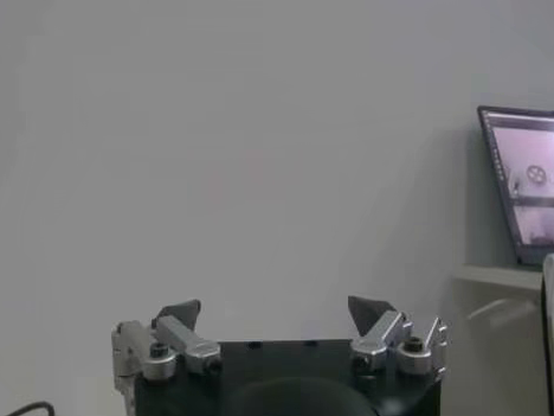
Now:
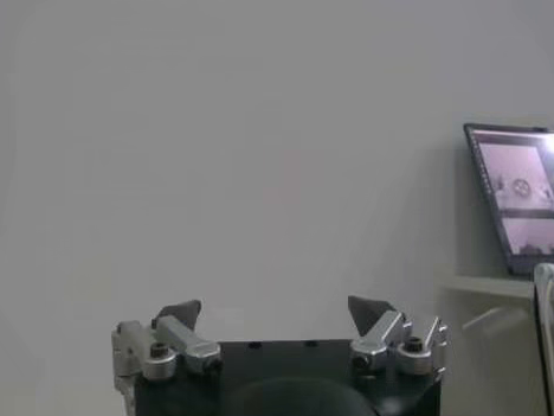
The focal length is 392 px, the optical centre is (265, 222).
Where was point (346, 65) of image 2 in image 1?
[355, 43]
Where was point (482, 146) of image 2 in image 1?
[496, 130]
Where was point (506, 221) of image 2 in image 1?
[517, 209]
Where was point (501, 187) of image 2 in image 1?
[514, 174]
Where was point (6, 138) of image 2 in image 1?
[4, 113]
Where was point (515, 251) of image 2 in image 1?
[526, 241]
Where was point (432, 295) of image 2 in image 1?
[438, 284]
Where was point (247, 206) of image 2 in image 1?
[248, 188]
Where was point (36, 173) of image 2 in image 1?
[34, 150]
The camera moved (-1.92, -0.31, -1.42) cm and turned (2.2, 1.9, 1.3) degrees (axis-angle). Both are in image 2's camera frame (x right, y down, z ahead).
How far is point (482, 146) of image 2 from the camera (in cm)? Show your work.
In image 1: (496, 130)
Lens distortion: small
Corrected for the turn = (496, 130) rotated by (-2.2, -1.9, -1.3) degrees = (475, 142)
Shift in x = 475 - 482 = -7 px, too small to triangulate
Depth ~ 66.4 cm
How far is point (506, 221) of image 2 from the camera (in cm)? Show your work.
In image 1: (517, 209)
Lens distortion: small
Corrected for the turn = (517, 209) rotated by (-2.2, -1.9, -1.3) degrees = (499, 219)
Shift in x = 499 - 506 = -7 px, too small to triangulate
Depth ~ 61.0 cm
